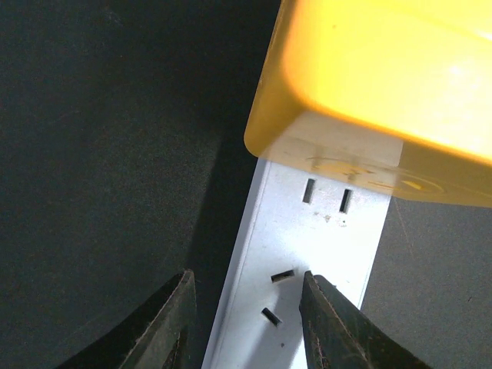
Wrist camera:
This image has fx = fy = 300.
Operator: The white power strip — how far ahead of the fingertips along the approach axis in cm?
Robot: around 0.8 cm
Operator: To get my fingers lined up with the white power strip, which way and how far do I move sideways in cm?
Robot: right: 1.8 cm
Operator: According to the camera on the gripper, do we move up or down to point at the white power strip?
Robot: up
